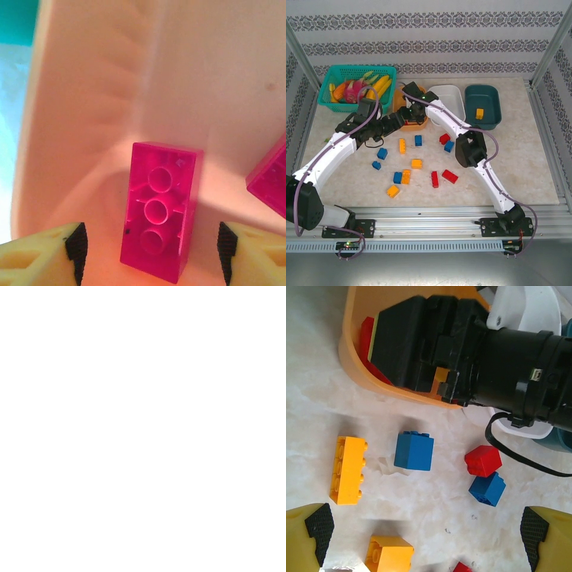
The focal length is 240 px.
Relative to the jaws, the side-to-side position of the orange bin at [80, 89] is 32 mm to the left.
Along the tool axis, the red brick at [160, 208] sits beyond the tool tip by 22 mm.
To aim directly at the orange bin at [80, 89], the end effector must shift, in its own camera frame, up.
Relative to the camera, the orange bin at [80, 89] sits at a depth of 104 mm.
